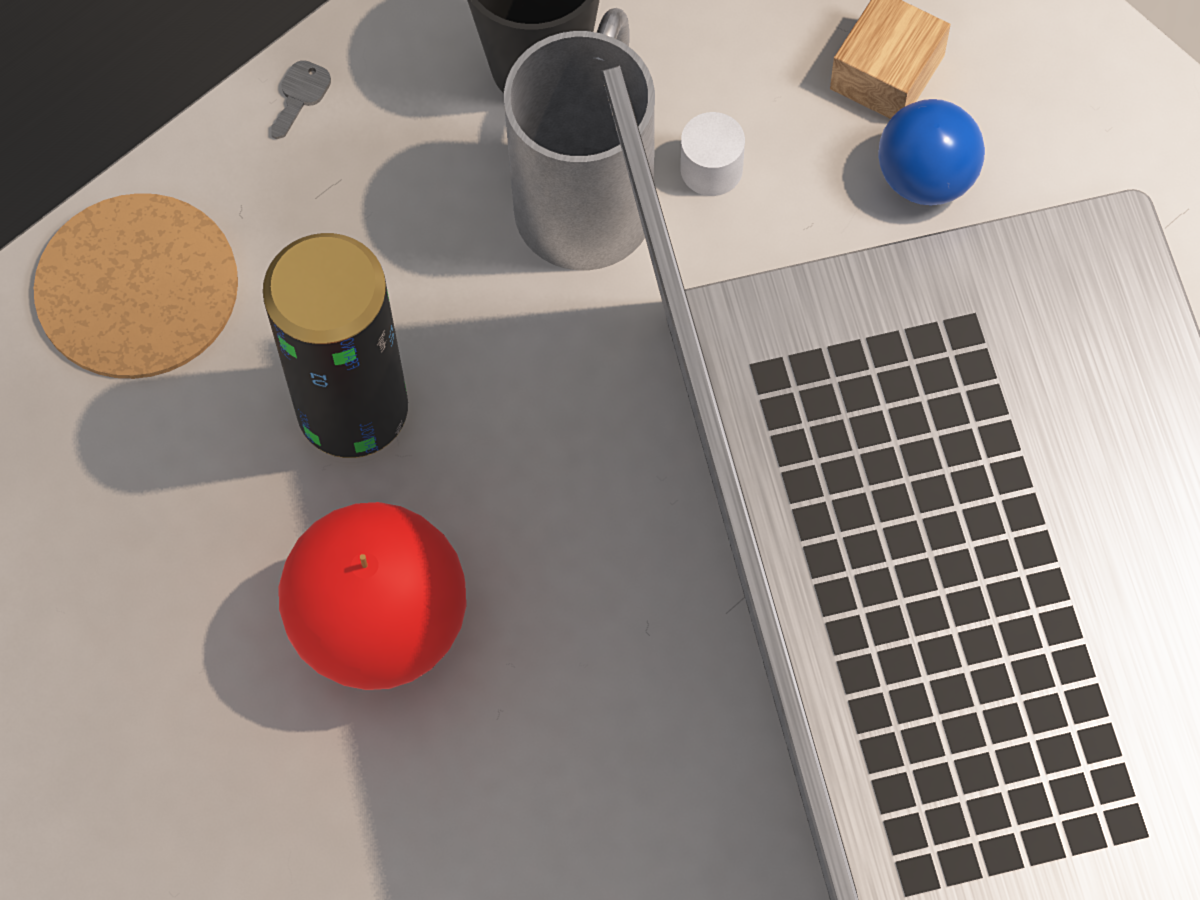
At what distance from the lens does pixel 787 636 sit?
4.069ft

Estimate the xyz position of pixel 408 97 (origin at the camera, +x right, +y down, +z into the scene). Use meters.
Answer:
(-0.096, -0.176, 1.367)

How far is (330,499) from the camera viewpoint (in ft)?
4.208

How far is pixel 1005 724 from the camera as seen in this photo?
4.007 feet

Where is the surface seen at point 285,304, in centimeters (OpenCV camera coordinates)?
(-13.5, -6.2, 117.3)

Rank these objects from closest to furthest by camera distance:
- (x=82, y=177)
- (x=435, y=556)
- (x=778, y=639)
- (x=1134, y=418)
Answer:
1. (x=778, y=639)
2. (x=435, y=556)
3. (x=1134, y=418)
4. (x=82, y=177)

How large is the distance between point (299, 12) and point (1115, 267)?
0.879m

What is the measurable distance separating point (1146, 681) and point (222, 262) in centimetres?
48.0

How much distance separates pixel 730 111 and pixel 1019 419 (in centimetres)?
21.8

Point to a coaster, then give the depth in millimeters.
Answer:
[135, 286], 1323 millimeters

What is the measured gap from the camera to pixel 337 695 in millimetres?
1245

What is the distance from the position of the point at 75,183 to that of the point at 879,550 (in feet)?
2.962

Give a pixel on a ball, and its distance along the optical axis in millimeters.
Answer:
(931, 152), 1297 millimeters

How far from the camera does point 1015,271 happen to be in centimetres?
131.1

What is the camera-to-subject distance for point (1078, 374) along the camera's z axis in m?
1.289

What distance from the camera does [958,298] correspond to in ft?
4.285

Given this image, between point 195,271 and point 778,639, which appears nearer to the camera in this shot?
point 778,639

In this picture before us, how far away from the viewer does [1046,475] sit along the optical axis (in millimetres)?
1269
